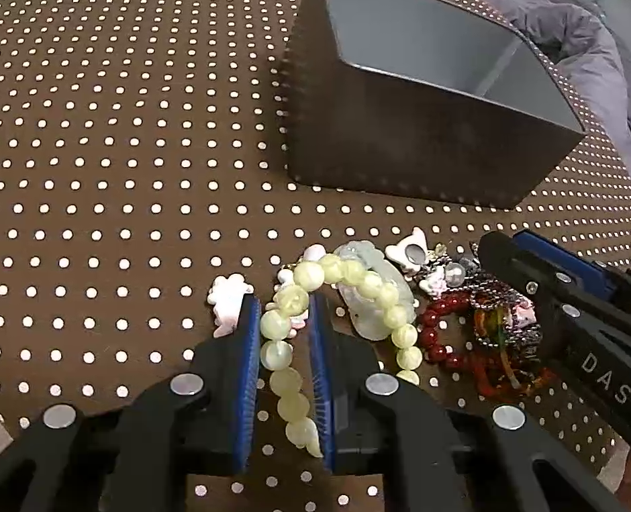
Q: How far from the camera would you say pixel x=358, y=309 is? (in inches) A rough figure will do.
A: The depth is 6 inches.
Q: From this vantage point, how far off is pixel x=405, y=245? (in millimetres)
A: Its depth is about 181 millimetres.
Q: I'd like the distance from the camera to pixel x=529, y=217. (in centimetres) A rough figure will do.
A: 23 centimetres.
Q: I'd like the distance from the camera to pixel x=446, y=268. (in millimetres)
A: The camera is 184 millimetres from pixel x=446, y=268.
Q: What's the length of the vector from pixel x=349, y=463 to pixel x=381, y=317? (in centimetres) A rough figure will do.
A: Around 8 centimetres, point to point.
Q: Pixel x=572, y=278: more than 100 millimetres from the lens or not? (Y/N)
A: Y
